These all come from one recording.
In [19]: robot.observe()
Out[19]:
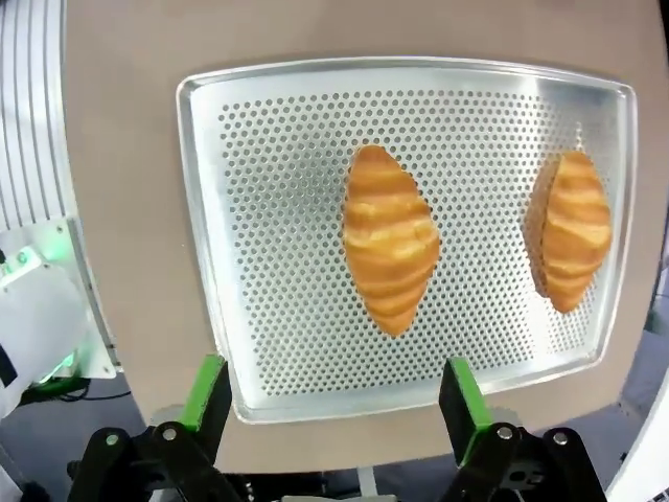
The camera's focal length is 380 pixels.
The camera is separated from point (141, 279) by 29.6 cm.
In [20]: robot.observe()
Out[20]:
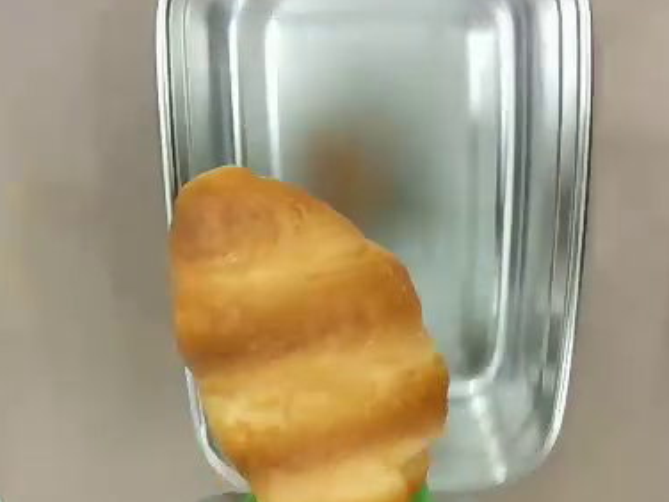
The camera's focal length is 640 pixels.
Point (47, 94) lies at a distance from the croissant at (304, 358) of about 19.2 cm.
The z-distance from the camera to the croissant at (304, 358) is 10.1 cm.
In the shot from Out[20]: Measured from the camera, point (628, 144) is 23.6 cm away.
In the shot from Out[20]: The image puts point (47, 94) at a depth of 23.6 cm.
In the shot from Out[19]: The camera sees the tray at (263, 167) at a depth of 27.3 cm.
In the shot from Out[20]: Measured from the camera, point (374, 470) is 10.0 cm away.
